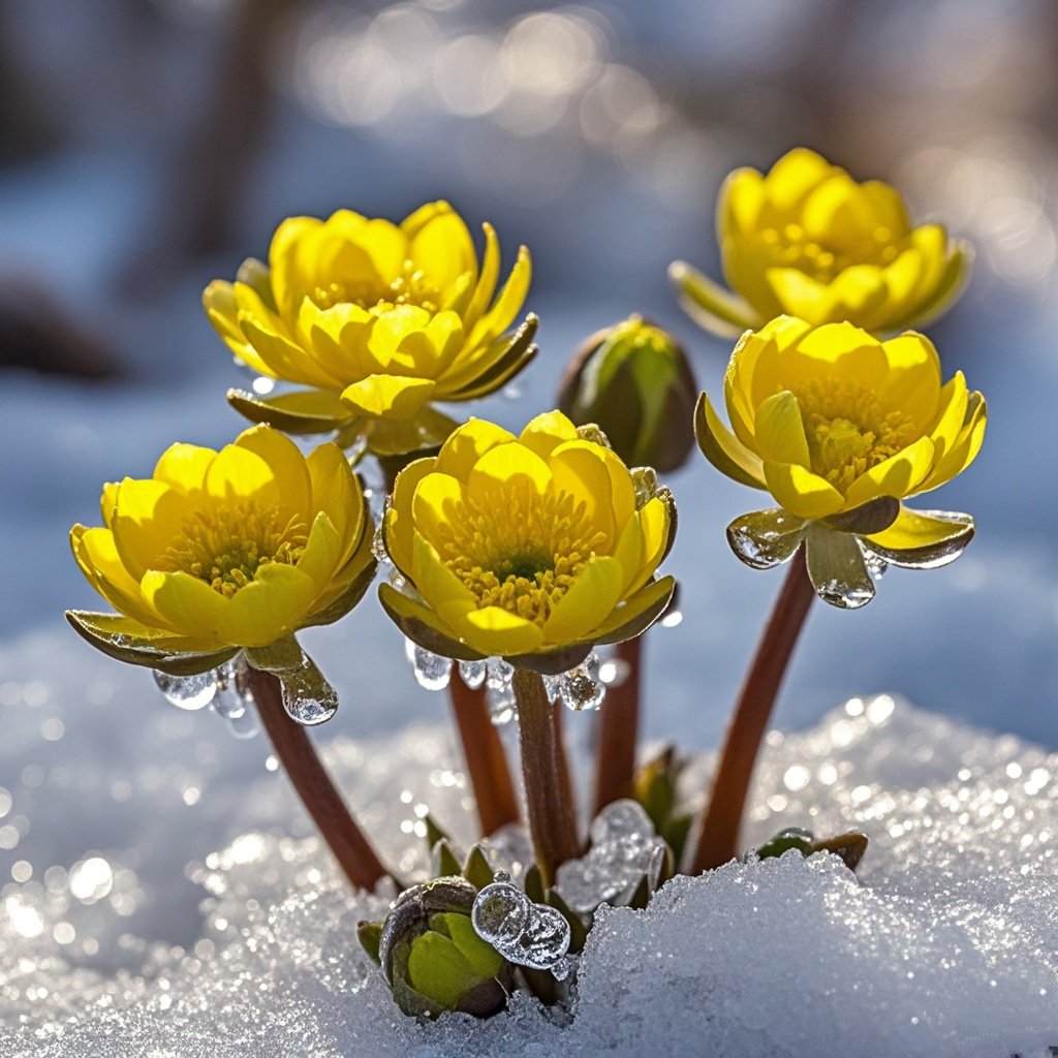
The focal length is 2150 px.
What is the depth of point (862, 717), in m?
0.274
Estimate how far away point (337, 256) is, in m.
0.232
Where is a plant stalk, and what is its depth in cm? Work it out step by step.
Location: (752, 720)
Edge pixels: (698, 873), (803, 549)
Size in pixels = √((803 − 698)² + (873 − 549)²) = 341 px
Physical size ≈ 3.7 cm
Depth = focal length × physical size ÷ size in pixels = 2150 × 3.7 ÷ 341 = 23.3 cm
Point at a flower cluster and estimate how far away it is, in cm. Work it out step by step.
Location: (537, 524)
Edge pixels: (163, 682), (963, 276)
Size in pixels = √((963 − 163)² + (682 − 276)²) = 897 px
Physical size ≈ 8.8 cm
Depth = focal length × physical size ÷ size in pixels = 2150 × 8.8 ÷ 897 = 21.1 cm
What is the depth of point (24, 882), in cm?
27.3
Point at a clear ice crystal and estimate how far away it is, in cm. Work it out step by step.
Location: (611, 857)
Edge pixels: (570, 907), (646, 812)
Size in pixels = √((646 − 570)² + (907 − 812)²) = 122 px
Physical size ≈ 1.3 cm
Depth = focal length × physical size ÷ size in pixels = 2150 × 1.3 ÷ 122 = 22.9 cm
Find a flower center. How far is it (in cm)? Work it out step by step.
Location: (521, 549)
Edge pixels: (442, 558), (603, 538)
Size in pixels = √((603 − 442)² + (558 − 538)²) = 162 px
Physical size ≈ 1.5 cm
Depth = focal length × physical size ÷ size in pixels = 2150 × 1.5 ÷ 162 = 19.9 cm
